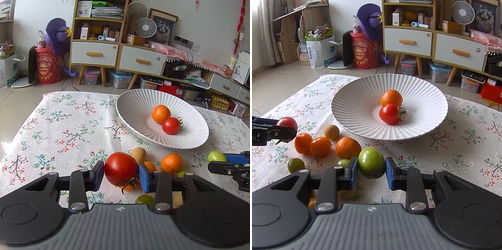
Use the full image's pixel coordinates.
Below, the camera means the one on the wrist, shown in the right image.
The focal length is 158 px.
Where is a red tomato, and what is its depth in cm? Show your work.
Pixel: (389, 114)
Endpoints: (380, 108), (402, 119)
Span in pixels = √((402 - 380)² + (119 - 108)²) = 25 px
Real span ≈ 4.0 cm
Distance = focal length × real span / span in pixels = 158 × 4.0 / 25 = 25.3 cm
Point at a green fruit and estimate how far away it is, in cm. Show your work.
Pixel: (372, 165)
Endpoints: (371, 146), (371, 178)
Span in pixels = 178 - 146 = 32 px
Real span ≈ 2.8 cm
Distance = focal length × real span / span in pixels = 158 × 2.8 / 32 = 13.8 cm
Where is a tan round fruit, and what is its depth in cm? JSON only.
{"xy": [331, 132], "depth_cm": 24.9}
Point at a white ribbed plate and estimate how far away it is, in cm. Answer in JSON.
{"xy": [356, 107], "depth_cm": 29.1}
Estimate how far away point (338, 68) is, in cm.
138.5
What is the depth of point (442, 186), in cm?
7.1
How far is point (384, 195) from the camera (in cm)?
17.7
